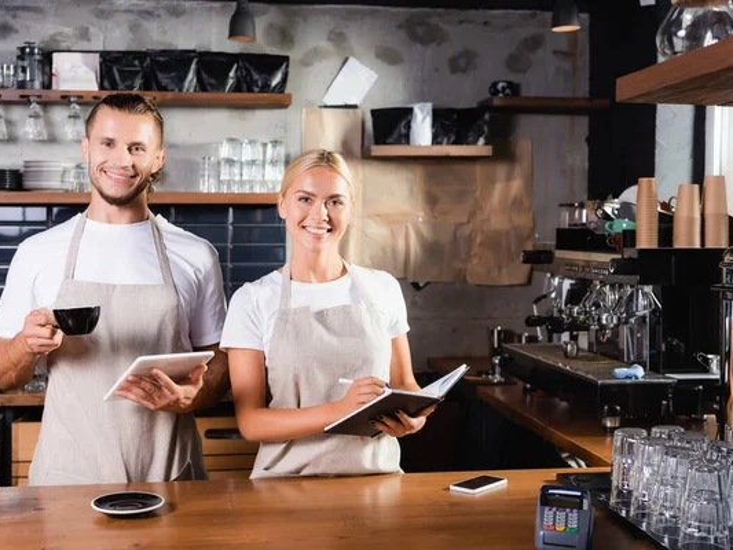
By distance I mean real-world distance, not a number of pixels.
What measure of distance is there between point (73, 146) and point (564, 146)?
9.35 feet

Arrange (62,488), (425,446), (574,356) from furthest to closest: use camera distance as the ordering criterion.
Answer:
(425,446) > (574,356) > (62,488)

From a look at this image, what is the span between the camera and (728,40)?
165cm

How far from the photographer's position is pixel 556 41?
585 cm

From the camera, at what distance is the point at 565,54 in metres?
5.86

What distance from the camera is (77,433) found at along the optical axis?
2.74 metres

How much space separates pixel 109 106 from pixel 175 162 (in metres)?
2.77

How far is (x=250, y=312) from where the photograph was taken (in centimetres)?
264

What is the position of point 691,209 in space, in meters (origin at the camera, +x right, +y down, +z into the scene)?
(1.13, -0.23, 3.43)

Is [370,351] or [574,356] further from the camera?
[574,356]

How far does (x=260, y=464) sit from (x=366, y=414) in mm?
429

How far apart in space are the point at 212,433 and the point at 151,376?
2074 millimetres

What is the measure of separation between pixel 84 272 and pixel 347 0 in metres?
3.27

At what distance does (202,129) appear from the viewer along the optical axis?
5513mm

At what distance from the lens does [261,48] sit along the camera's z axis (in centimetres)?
554

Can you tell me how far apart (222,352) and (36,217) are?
9.51ft

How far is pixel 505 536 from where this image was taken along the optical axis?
6.49 ft

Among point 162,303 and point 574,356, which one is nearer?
point 162,303

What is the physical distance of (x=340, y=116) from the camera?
5588mm

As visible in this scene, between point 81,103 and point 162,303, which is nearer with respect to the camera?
point 162,303

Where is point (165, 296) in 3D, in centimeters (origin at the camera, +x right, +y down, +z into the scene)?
(-58, 6, 281)

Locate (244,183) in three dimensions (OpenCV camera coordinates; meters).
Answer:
(-0.65, -0.49, 5.19)

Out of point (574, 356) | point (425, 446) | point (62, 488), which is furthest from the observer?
point (425, 446)
